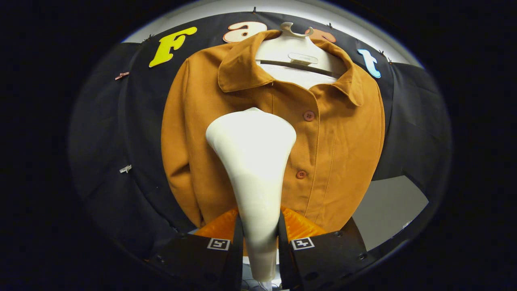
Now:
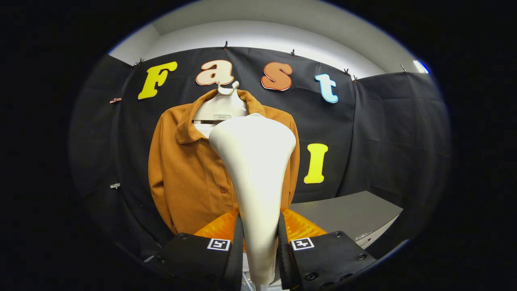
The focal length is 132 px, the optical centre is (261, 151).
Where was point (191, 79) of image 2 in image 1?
[217, 38]
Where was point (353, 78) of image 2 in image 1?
[388, 60]
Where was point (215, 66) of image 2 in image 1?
[245, 26]
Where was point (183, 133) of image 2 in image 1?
[237, 74]
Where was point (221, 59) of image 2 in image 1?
[252, 21]
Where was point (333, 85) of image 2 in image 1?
[374, 61]
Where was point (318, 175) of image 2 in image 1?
hidden
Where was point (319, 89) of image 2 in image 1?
[364, 62]
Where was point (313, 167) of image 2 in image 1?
hidden
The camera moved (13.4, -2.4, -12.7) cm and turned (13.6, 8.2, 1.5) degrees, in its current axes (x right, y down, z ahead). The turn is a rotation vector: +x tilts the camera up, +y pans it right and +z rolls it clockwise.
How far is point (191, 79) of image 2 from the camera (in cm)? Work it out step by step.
Same point in image 1: (217, 38)
Lens distortion: too large to triangulate
Depth: about 59.6 cm
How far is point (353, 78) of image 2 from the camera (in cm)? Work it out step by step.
Same point in image 1: (388, 60)
Lens distortion: too large to triangulate
Depth: about 86.4 cm
